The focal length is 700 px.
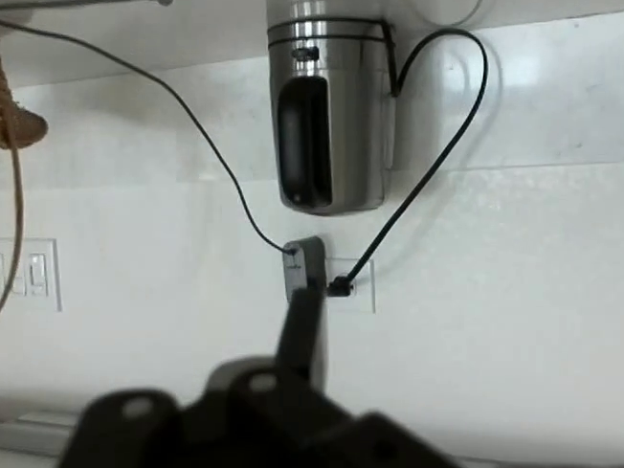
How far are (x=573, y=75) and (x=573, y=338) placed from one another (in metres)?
0.29

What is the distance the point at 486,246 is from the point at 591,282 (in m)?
0.12

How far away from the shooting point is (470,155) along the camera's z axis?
77.9 cm

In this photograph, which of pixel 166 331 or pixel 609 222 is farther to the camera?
pixel 166 331

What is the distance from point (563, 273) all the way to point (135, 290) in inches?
23.96

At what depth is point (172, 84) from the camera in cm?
97.1

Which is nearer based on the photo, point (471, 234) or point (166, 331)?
point (471, 234)

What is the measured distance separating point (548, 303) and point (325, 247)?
282mm

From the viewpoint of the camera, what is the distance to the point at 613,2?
0.65 meters

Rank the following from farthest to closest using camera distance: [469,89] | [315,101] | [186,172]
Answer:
[186,172] > [469,89] > [315,101]

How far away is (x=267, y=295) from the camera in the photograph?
943 mm

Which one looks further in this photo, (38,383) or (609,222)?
(38,383)

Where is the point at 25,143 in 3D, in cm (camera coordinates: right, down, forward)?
(-31.5, -10.1, 81.3)

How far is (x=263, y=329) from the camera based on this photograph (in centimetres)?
95.3

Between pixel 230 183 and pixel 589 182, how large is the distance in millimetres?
459

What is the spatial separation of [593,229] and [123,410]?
2.316ft

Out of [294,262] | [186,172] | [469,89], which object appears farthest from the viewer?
[186,172]

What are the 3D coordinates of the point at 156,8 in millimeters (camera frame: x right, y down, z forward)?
(-135, -199, 633)

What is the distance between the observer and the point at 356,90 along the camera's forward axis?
0.70 metres

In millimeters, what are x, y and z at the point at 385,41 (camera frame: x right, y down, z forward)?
(75, -196, 709)

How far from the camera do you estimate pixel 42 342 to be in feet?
3.78

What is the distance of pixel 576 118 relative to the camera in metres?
0.72

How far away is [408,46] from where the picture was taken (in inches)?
30.31
